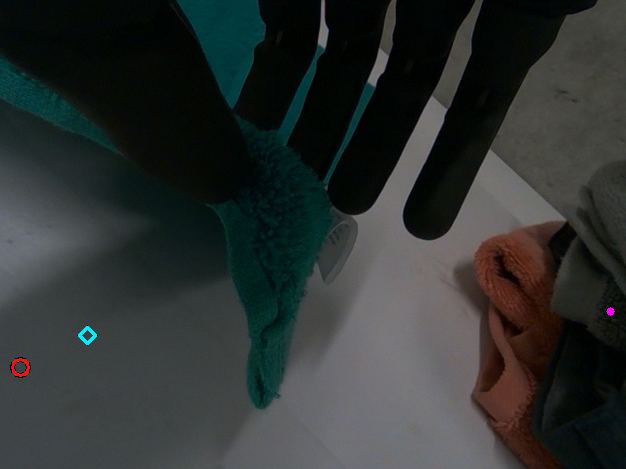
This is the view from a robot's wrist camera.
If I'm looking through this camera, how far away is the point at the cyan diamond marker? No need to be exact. 13 centimetres
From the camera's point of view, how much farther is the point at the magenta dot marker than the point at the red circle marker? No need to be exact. 9 centimetres
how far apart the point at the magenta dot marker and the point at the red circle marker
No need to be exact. 24 centimetres
